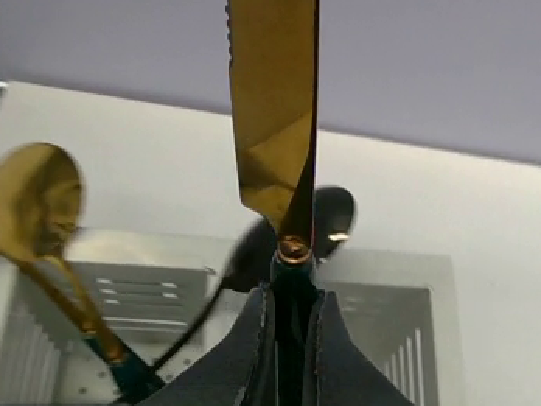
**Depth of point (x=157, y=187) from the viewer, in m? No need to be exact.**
0.41m

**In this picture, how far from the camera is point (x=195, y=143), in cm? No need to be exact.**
43cm

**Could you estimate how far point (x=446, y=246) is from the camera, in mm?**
413mm

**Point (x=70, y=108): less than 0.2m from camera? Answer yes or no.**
no

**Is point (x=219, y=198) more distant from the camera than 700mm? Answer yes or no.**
no

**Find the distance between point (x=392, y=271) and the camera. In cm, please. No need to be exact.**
26cm

